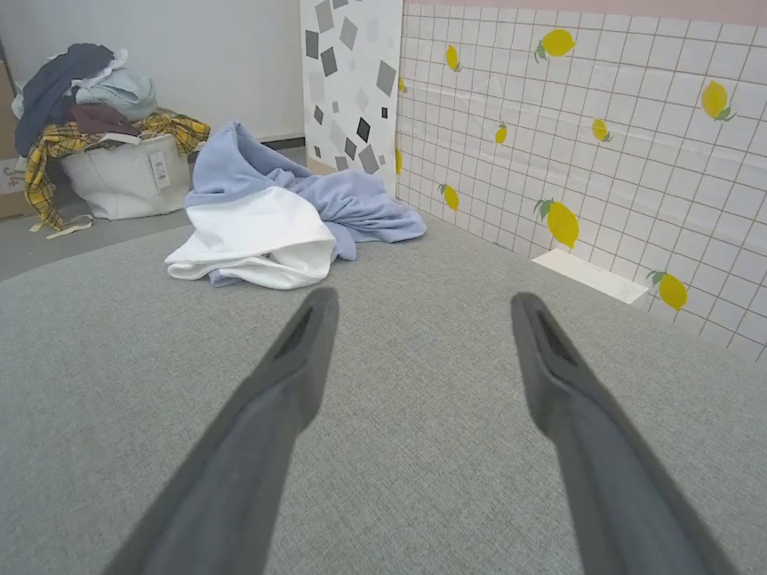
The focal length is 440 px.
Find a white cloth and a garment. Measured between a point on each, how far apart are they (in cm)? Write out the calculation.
White cloth: at (263, 240), depth ~ 38.0 cm
Garment: at (82, 62), depth ~ 119.3 cm
Difference across the image ~ 95.3 cm
Depth difference = 119.3 - 38.0 = 81.3 cm
Total distance = sqrt(difference across the image**2 + depth difference**2) = sqrt(95.3**2 + 81.3**2) = 125.3 cm
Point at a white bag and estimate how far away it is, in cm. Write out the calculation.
Pixel: (129, 178)
Edges: (120, 145), (135, 217)
Apparent size = sqrt((135 - 120)**2 + (217 - 145)**2) = 74 px
True size ~ 23.0 cm
Distance = focal length * true size / apparent size = 440 * 23.0 / 74 = 136.8 cm
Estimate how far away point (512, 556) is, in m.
0.200
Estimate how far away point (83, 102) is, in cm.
117.3
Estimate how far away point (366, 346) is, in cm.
32.3
